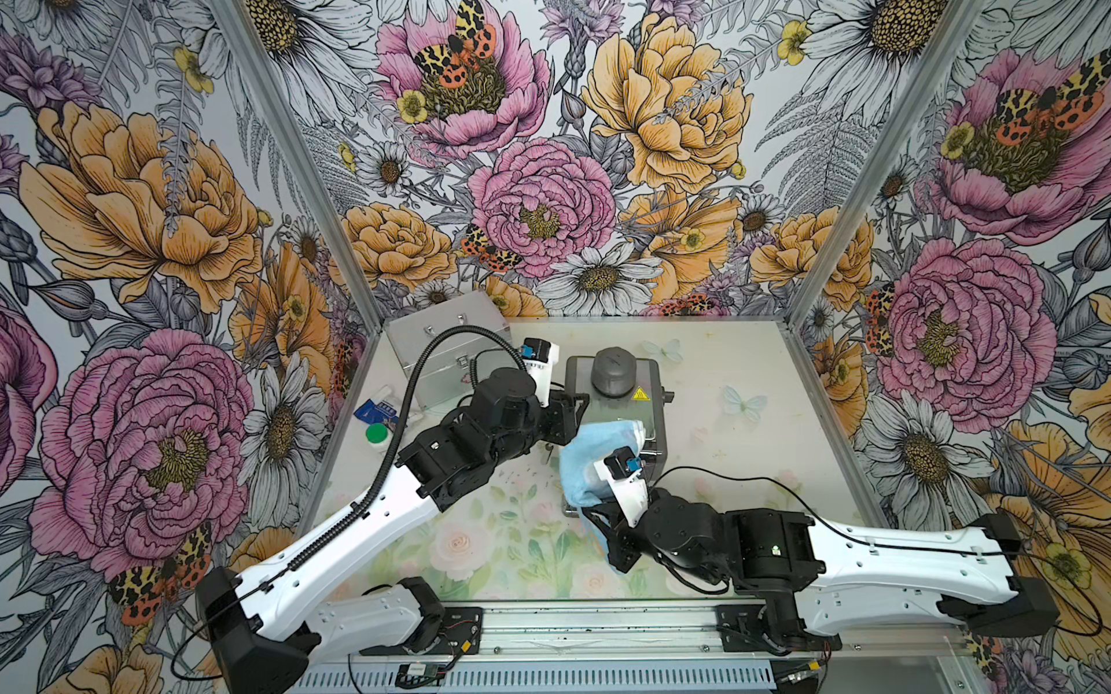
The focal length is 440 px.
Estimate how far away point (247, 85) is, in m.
0.779
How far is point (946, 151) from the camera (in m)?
0.780
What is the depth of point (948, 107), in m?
0.770
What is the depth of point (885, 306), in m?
0.927
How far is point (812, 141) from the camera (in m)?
0.904
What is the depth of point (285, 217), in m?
0.881
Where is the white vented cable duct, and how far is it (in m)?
(361, 678), 0.715 m
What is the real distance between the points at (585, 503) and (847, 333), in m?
0.830
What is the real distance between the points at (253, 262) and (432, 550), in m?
0.625
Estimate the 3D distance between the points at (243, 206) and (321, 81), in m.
0.274
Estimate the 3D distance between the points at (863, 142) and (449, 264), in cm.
96.5
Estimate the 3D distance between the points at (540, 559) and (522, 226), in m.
0.732
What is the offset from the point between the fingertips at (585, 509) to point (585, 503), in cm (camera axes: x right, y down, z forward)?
0.0, -1.9, -3.3
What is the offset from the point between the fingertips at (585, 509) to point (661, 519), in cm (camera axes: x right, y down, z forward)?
7.4, -4.9, -17.6
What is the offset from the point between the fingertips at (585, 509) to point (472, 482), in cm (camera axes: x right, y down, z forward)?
-13.2, -7.8, -14.2
